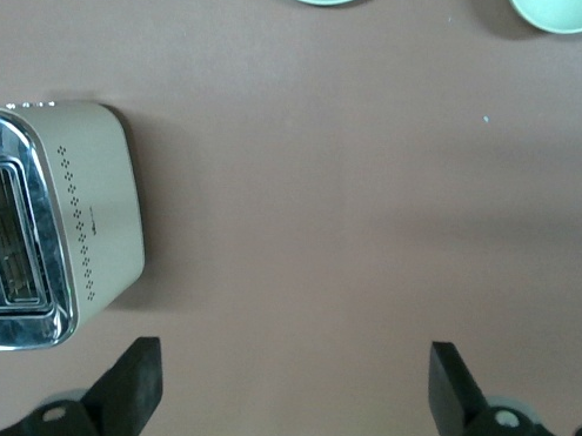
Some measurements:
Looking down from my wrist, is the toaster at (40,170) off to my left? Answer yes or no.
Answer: Yes.
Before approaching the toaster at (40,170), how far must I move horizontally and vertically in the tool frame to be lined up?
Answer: Left 25.9cm / up 6.1cm.
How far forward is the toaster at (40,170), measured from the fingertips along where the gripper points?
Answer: 26.9cm.
